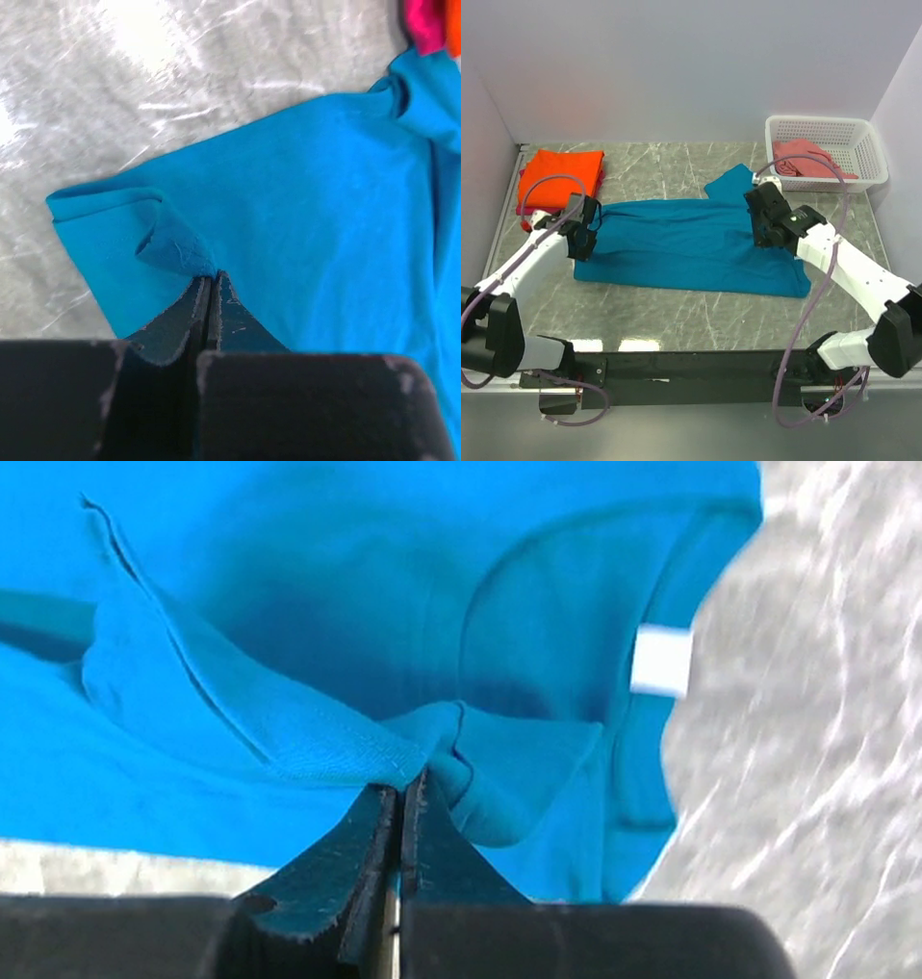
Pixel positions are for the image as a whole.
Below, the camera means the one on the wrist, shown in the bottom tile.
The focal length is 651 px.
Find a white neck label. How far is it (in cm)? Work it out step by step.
Position in the image: (660, 662)
Opposite edges: (658, 695), (665, 628)
Size in the image = sqrt((665 - 658)^2 + (695 - 628)^2) = 67 px
Physical size: about 2.9 cm
Depth = focal length * physical size / size in the image = 651 * 2.9 / 67 = 28.2 cm
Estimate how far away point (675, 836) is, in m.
0.315
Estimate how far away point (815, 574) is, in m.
0.292
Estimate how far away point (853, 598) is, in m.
0.297
